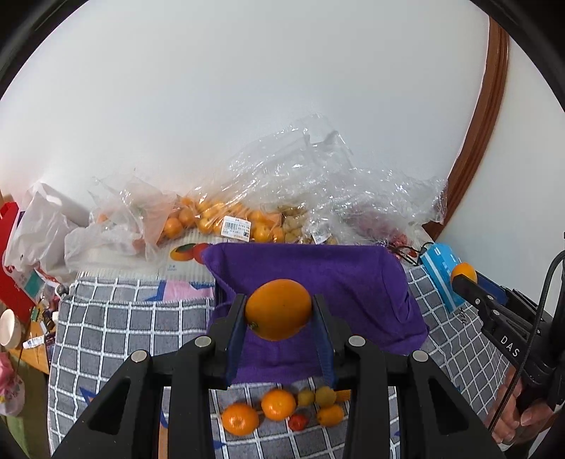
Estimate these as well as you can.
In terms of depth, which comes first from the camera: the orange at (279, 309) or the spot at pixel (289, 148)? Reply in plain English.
The orange at (279, 309) is closer to the camera.
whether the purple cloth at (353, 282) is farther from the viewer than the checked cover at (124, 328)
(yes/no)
Yes
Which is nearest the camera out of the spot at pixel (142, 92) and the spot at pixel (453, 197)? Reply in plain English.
The spot at pixel (142, 92) is closest.
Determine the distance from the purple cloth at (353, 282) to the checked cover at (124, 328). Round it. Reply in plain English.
It's about 38 cm.
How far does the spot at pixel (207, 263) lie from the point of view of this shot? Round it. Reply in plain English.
It's 30 cm away.
